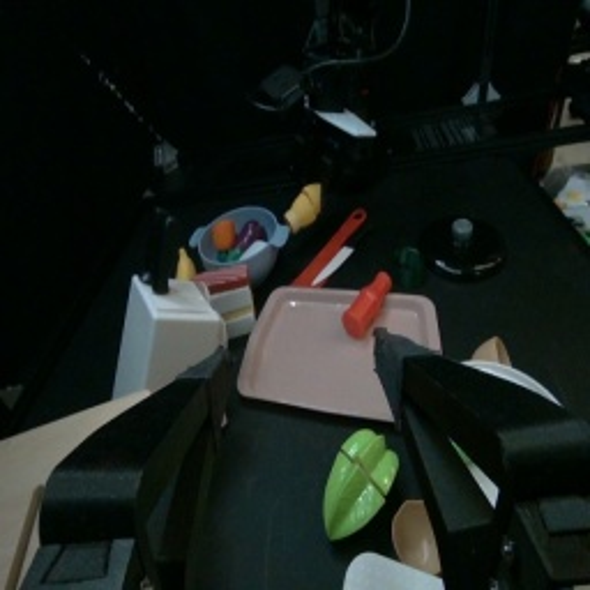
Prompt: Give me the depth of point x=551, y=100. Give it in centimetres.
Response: Approx. 81.6 cm.

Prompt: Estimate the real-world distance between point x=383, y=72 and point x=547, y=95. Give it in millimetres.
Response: Approx. 374 mm.

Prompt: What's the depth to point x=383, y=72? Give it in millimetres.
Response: Approx. 867 mm.

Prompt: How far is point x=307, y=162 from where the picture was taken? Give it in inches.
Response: Approx. 20.9 in.

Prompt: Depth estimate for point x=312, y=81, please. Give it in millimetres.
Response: Approx. 472 mm.

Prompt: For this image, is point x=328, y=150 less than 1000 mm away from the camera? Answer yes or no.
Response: Yes.

